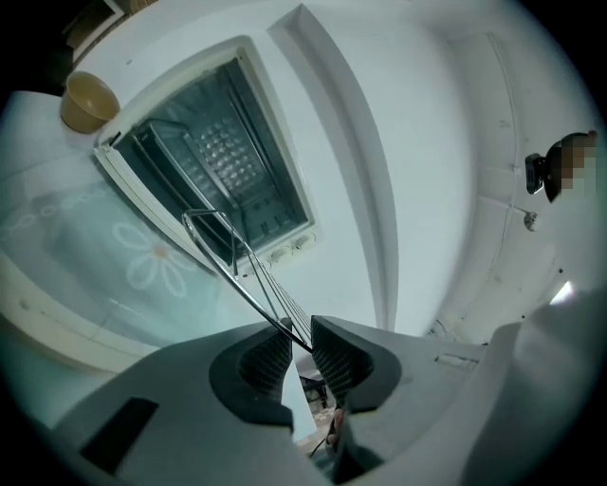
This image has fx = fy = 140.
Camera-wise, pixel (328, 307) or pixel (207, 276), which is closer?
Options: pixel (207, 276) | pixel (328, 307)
pixel (207, 276)
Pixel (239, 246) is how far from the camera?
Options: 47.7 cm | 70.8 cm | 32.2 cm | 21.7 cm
32.2 cm
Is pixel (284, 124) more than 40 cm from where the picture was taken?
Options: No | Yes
No
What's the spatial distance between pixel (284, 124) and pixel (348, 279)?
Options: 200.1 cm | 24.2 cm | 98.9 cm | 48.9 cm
98.9 cm
